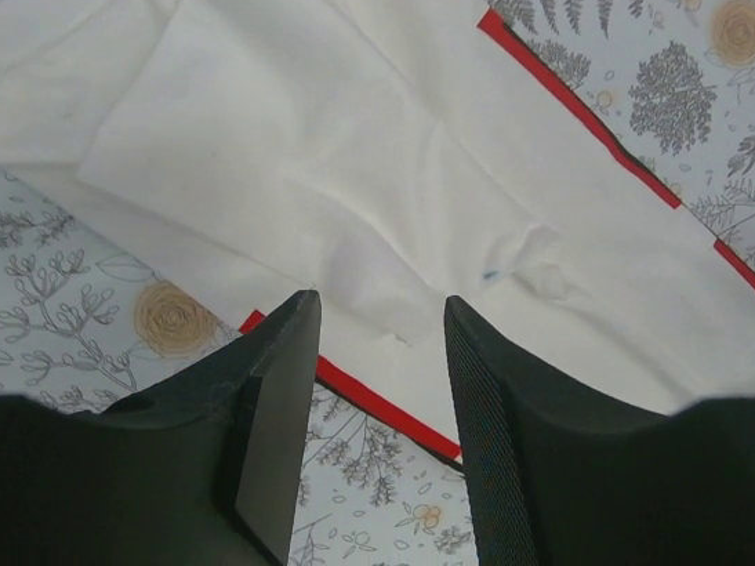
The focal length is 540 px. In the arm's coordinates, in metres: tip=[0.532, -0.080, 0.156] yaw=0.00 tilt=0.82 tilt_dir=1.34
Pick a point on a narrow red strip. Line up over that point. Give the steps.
Narrow red strip: pixel (493, 24)
Spot straight below the gripper: (319, 251)
Error right in the image ≈ 0.092 m
Error up in the image ≈ 0.121 m
Image right, in the arm's axes = (cos(yaw), sin(yaw)) = (cos(0.00), sin(0.00)) = (1.000, 0.000)
Image up, in the arm's axes = (-sin(yaw), cos(yaw)) = (0.000, 1.000)
Move = error right · image right + error up · image up = 0.092 · (1.000, 0.000) + 0.121 · (0.000, 1.000) = (0.092, 0.121) m
Goal = tip + move = (0.532, -0.080) + (0.092, 0.121) = (0.624, 0.041) m
Length of the move = √(0.092² + 0.121²) = 0.152 m
Lined up before the move (within 0.02 m)? 0.152 ≥ 0.02, so no
